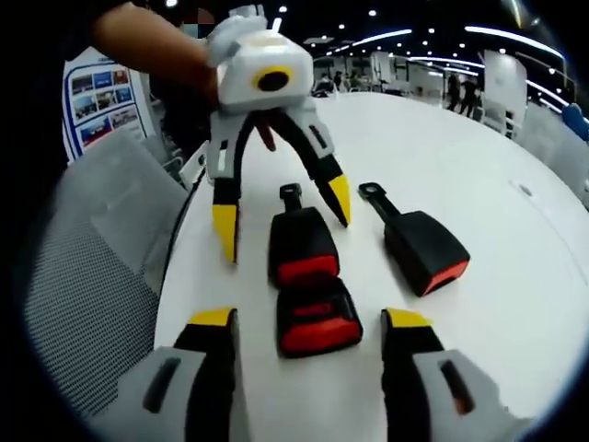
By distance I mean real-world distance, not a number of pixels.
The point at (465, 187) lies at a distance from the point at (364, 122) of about thirty-eight centimetres.
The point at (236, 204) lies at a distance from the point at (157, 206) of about eighteen centimetres.
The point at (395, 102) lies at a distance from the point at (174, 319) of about one hundred twenty centimetres.
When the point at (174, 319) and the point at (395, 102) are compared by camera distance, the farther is the point at (395, 102).
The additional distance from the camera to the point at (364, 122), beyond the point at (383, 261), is thirty-four centimetres.
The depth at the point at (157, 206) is twenty-three centimetres.
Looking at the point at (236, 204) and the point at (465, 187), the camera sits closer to the point at (236, 204).
